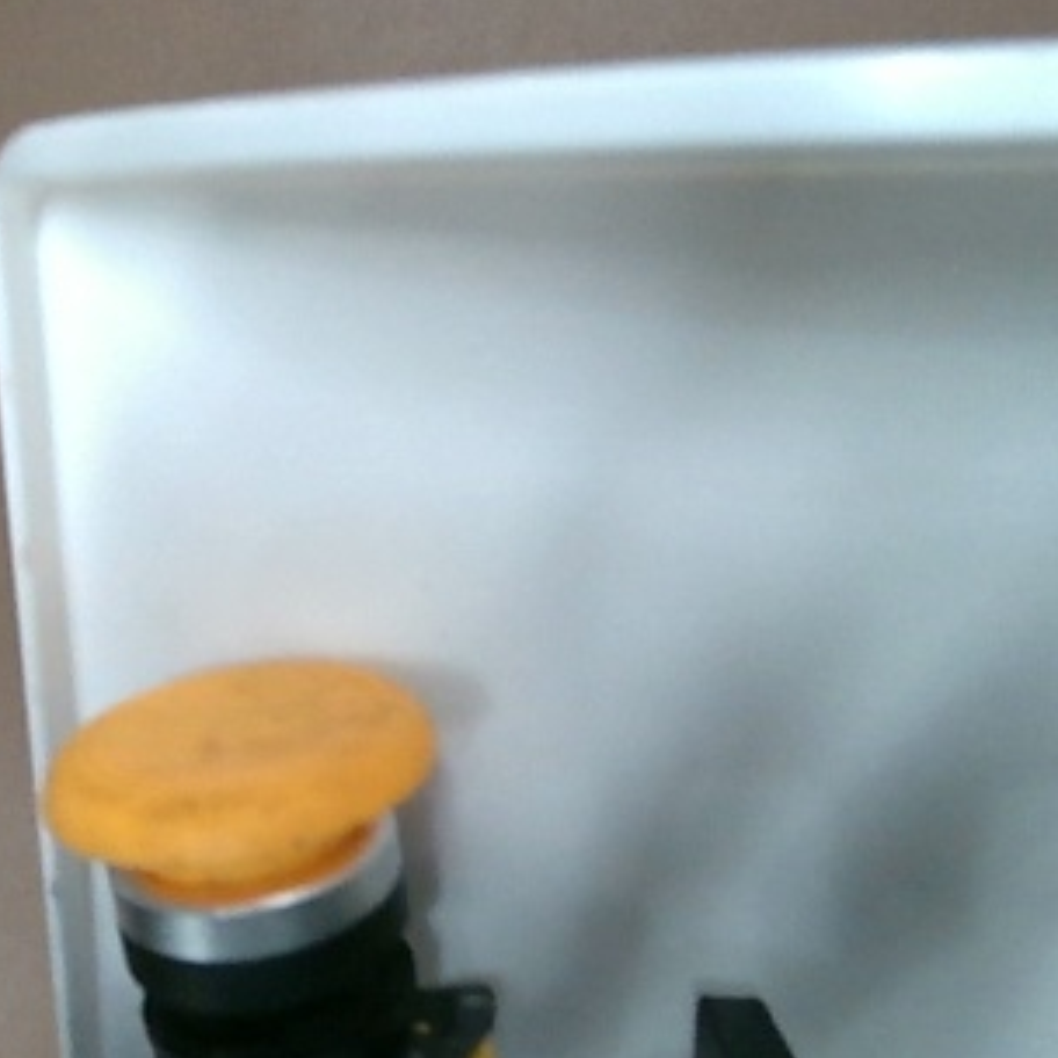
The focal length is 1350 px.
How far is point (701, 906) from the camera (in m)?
0.16
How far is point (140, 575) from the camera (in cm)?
16.2
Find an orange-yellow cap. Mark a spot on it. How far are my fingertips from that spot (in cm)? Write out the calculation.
Where the fingertips would meet: pixel (316, 1032), depth ≈ 16.4 cm
Orange-yellow cap: pixel (231, 781), depth ≈ 13.3 cm
Ahead = object depth - fingertip depth = 13.3 - 16.4 = -3.1 cm
Right of the fingertips ≈ -0.6 cm
Down from the fingertips ≈ -3.6 cm
Total distance = √(ahead² + right² + down²) = √((-3.1)² + (-0.6)² + (-3.6)²) = 4.8 cm
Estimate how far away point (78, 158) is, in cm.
13.6
